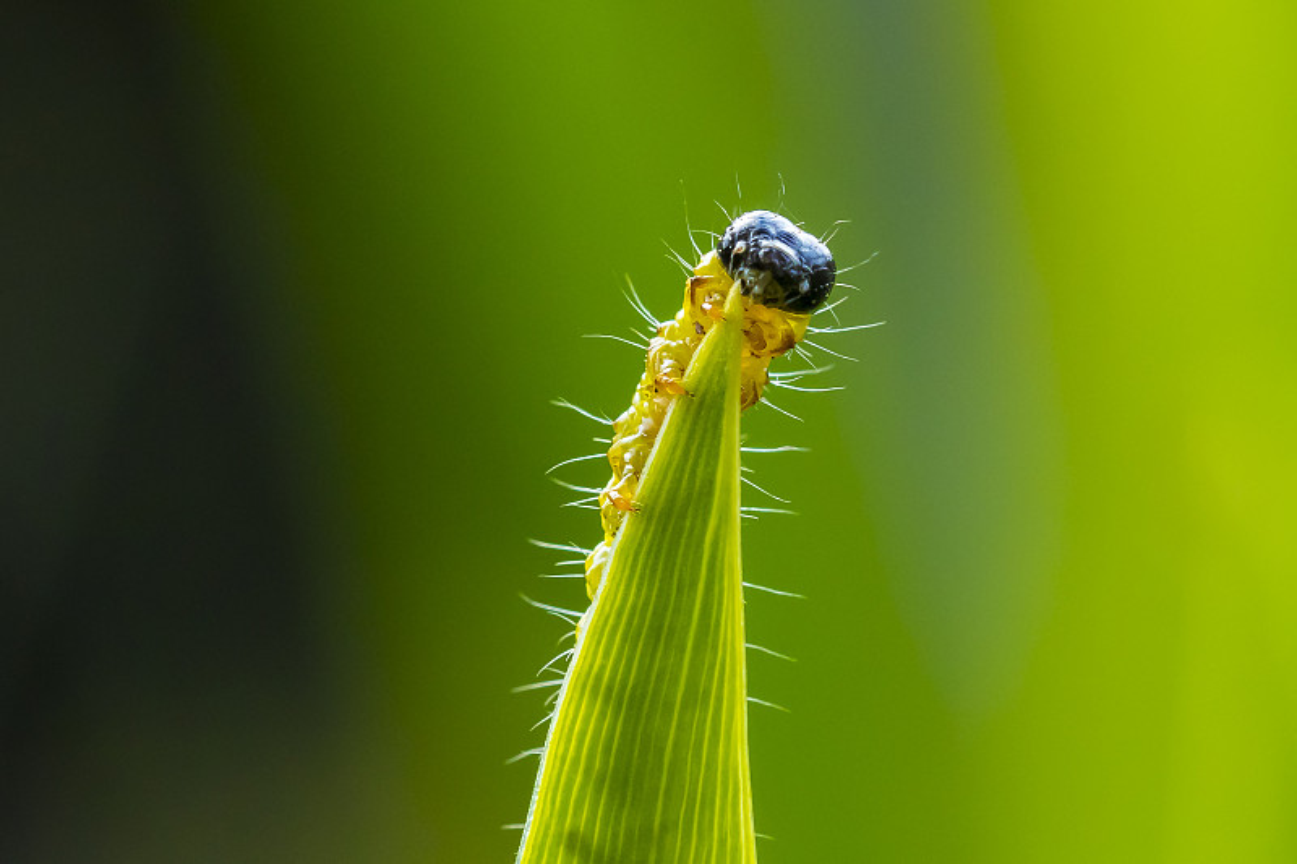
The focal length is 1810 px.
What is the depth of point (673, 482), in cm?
3.7
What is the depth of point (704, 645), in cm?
3.7
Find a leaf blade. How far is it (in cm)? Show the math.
Position in the image: (660, 655)
Endpoints: (626, 859), (733, 290)
Size in pixels = √((733 - 626)² + (859 - 290)²) = 579 px
Physical size ≈ 1.2 cm
Depth = focal length × physical size / size in pixels = 1810 × 1.2 / 579 = 3.8 cm
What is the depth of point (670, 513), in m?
0.037
